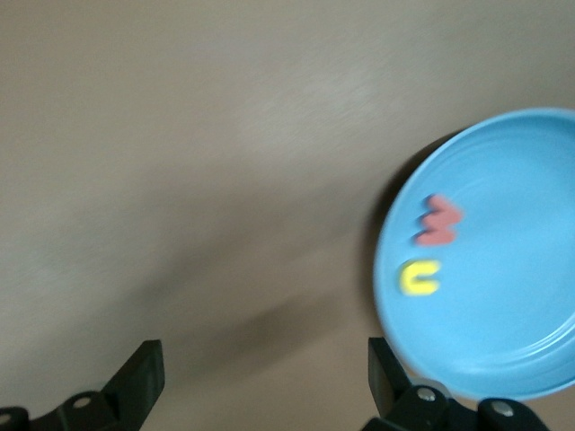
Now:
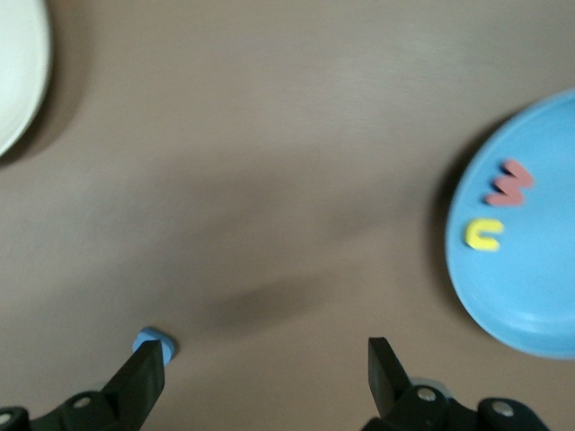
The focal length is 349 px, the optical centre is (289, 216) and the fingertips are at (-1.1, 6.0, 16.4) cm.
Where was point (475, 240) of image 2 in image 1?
[411, 285]
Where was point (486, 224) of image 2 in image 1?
[420, 266]
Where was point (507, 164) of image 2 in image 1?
[433, 199]
